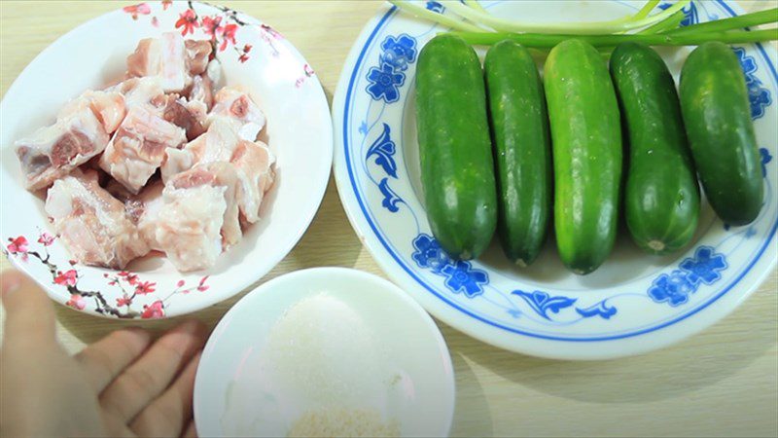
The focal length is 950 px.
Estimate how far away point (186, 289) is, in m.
0.524
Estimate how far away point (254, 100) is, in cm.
60.2
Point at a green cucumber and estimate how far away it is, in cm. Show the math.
Position in the image: (583, 154)
Edges: (578, 41), (587, 273)
Span in pixels = sqrt((587 - 578)^2 + (273 - 41)^2) = 232 px
Actual span: about 13.0 cm
Depth = focal length * actual span / span in pixels = 950 * 13.0 / 232 = 53.2 cm
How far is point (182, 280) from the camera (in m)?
0.530
